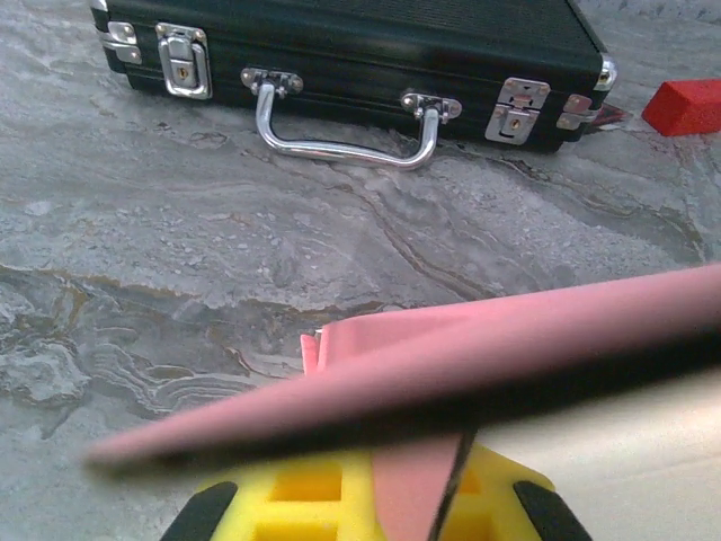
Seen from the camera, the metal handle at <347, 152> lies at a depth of 254 mm.
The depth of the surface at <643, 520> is 164 mm.
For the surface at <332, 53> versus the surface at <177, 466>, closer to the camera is the surface at <177, 466>.
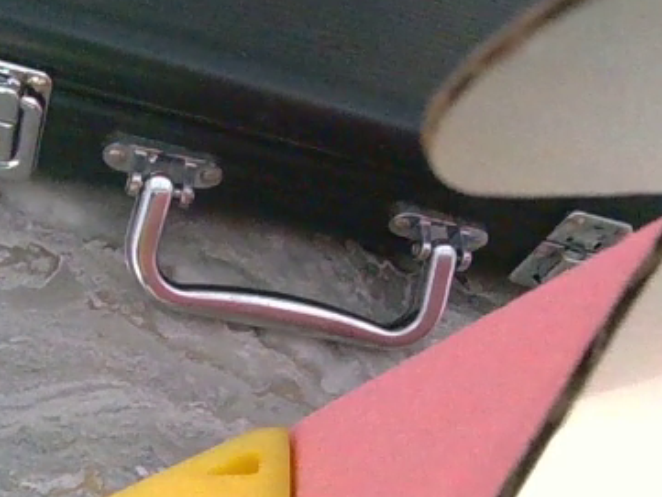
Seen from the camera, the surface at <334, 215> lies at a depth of 240 mm.
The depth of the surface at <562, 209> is 243 mm.
